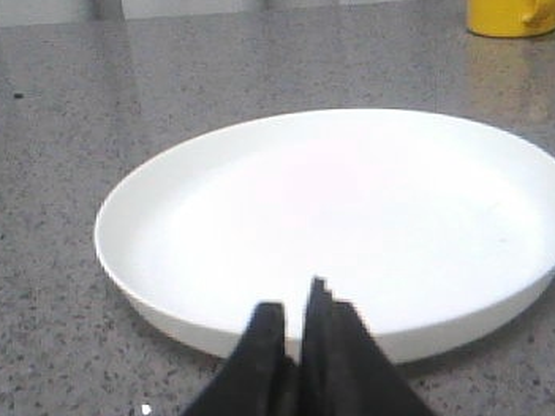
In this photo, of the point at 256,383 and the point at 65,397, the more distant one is the point at 65,397.
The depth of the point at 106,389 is 10 inches.
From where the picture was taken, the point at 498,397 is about 9 inches away.
